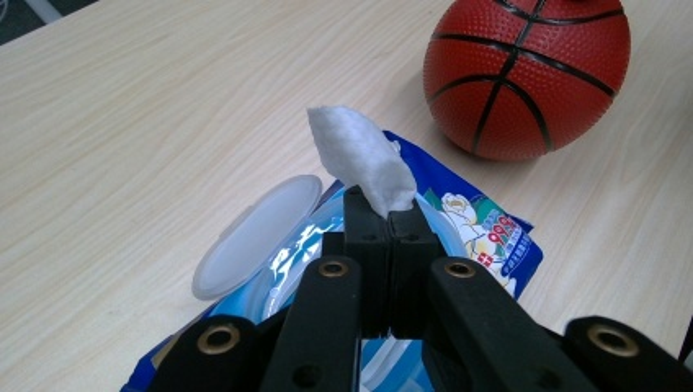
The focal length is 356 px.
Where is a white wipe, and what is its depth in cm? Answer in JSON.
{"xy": [360, 154], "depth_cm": 9.7}
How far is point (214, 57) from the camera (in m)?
0.346
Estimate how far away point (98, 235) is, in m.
0.247
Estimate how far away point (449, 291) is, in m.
0.065
